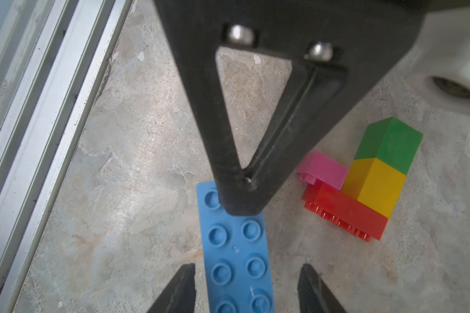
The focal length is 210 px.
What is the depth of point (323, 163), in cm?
18.2
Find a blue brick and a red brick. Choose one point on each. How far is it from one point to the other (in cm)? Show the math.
Blue brick: pixel (236, 253), depth ≈ 9.7 cm
Red brick: pixel (343, 214), depth ≈ 17.8 cm
Gap across the image ≈ 8.7 cm
Depth gap = 17.8 - 9.7 = 8.1 cm
Distance = √(gap across the image² + depth gap²) = √(8.7² + 8.1²) = 11.9 cm
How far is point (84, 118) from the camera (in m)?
0.196
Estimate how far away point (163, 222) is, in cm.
19.4
